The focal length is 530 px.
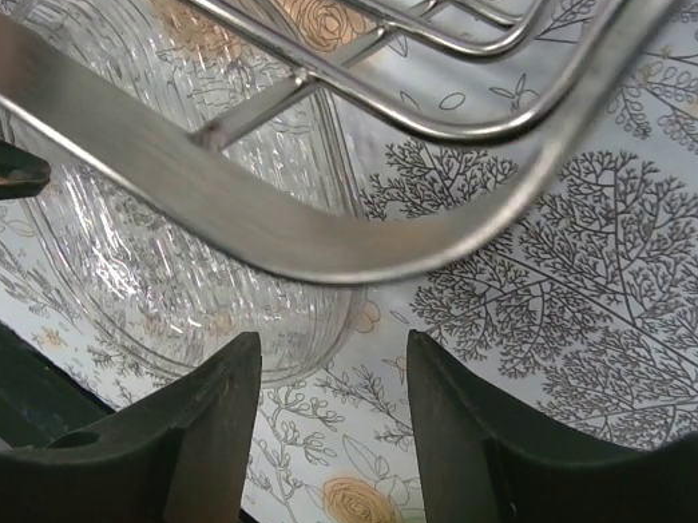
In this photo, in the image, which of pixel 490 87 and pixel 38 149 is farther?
pixel 38 149

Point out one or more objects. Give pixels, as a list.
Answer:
- rack [310,237]

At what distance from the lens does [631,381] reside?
0.158 meters

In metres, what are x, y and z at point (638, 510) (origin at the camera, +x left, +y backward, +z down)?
(-0.022, -0.040, 0.019)

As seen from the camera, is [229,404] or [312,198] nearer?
[229,404]

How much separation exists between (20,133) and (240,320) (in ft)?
0.422

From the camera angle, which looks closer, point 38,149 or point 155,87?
point 155,87

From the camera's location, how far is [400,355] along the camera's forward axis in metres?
0.191

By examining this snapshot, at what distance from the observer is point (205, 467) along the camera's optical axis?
87mm

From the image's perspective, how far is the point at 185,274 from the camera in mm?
221

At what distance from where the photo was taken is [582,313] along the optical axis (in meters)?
0.156

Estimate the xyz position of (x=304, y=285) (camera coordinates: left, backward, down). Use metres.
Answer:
(0.017, -0.195, 0.009)

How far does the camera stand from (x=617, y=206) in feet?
0.458

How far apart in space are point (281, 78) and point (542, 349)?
4.64 inches

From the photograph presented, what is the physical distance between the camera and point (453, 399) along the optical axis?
0.094m

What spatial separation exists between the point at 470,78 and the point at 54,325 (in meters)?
0.255

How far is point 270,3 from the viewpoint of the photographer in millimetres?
156

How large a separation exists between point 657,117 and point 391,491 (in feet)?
0.572
